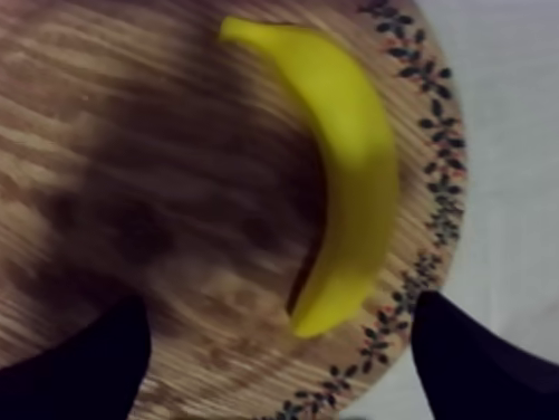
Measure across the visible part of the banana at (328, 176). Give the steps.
Actual size ≈ 12.5 cm
Endpoints: (291, 25), (361, 306)
Size in pixels = sqrt((361 - 291)^2 + (306 - 25)^2) = 290 px
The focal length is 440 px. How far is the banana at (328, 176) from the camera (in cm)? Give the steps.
Depth = focal length * actual size / size in pixels = 440 * 12.5 / 290 = 19.0 cm
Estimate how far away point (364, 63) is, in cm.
18.9
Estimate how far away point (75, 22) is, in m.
0.154
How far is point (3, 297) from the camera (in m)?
0.174
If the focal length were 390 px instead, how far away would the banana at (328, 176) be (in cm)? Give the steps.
Depth = focal length * actual size / size in pixels = 390 * 12.5 / 290 = 16.8 cm
